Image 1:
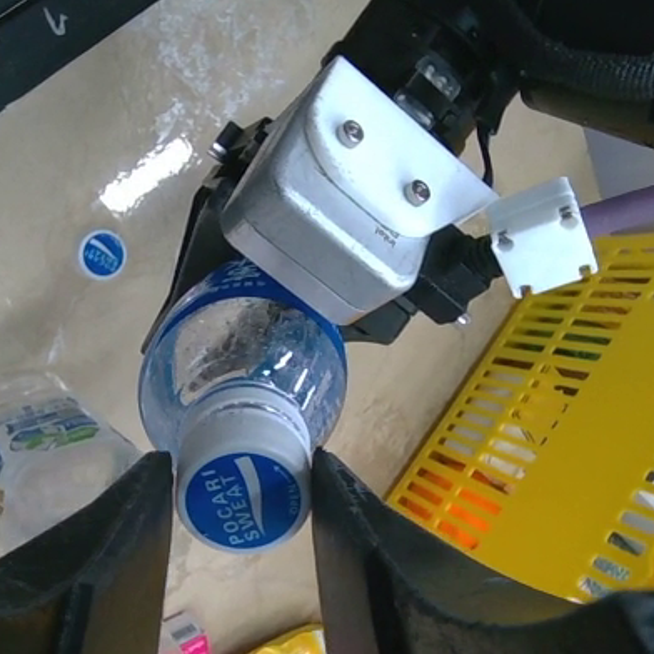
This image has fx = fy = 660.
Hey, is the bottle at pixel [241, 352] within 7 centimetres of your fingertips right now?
yes
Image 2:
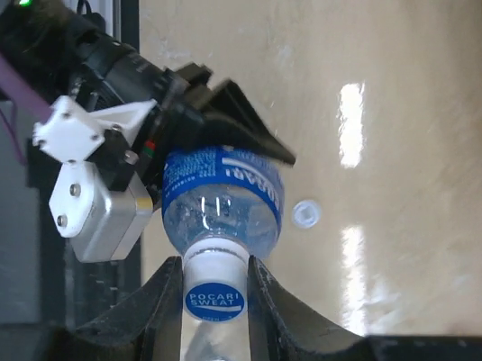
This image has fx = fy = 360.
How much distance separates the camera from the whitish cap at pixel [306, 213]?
37.8 centimetres
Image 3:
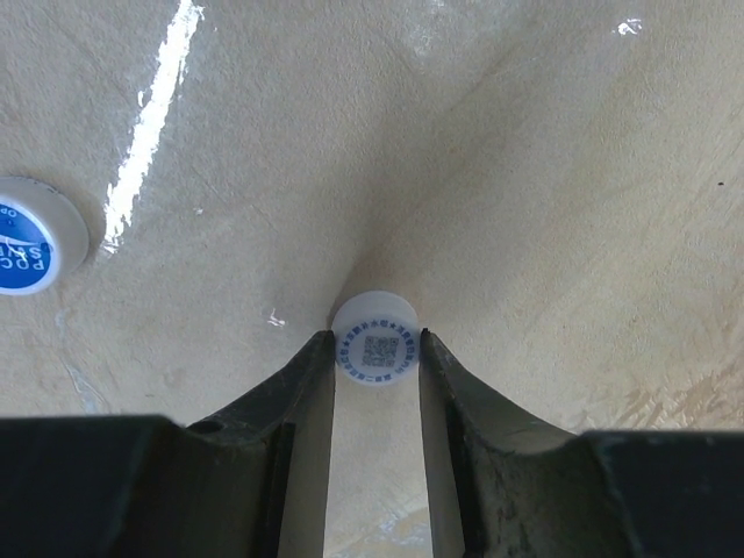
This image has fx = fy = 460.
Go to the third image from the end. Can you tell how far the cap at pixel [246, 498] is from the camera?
14.0 centimetres
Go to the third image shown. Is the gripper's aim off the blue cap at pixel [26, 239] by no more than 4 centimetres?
no
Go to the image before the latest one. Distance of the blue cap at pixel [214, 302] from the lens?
13.4 centimetres
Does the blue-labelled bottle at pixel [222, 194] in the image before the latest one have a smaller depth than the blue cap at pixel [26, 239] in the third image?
no
